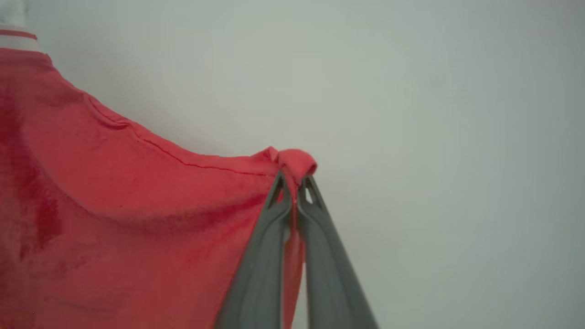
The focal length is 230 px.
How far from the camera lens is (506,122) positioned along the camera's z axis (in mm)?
262

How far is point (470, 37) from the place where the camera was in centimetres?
25.4

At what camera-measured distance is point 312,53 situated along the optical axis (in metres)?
0.29

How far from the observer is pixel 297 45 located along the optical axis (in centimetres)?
28.6

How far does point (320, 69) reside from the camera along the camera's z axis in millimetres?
289

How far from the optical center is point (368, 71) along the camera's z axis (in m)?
0.28

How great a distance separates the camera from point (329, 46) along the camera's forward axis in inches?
11.09

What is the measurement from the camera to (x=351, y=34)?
0.903 ft

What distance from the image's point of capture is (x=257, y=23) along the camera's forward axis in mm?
287
